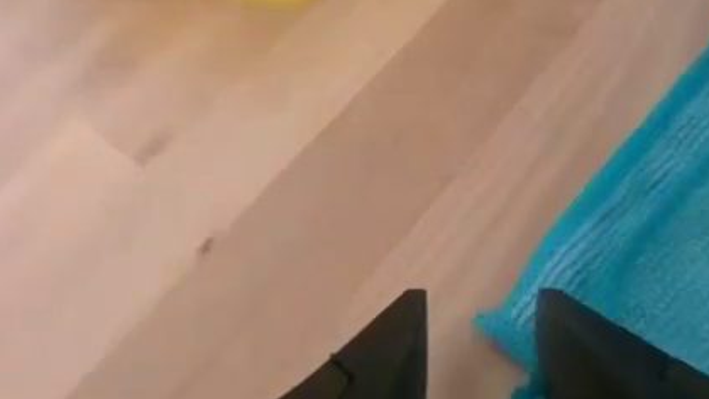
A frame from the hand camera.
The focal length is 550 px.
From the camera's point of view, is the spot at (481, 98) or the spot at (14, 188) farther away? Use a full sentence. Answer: From the camera's viewpoint, the farther of the spot at (14, 188) and the spot at (481, 98) is the spot at (14, 188).
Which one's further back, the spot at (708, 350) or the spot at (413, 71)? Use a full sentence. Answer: Checking the spot at (708, 350) against the spot at (413, 71), the farther from the camera turns out to be the spot at (413, 71).
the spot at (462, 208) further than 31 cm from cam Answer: No
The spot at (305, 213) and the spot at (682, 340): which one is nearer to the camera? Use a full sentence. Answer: In the comparison between the spot at (305, 213) and the spot at (682, 340), the closer to the camera is the spot at (682, 340).
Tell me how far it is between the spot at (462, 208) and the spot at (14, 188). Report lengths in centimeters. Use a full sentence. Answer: The spot at (462, 208) and the spot at (14, 188) sit about 16.4 cm from each other.
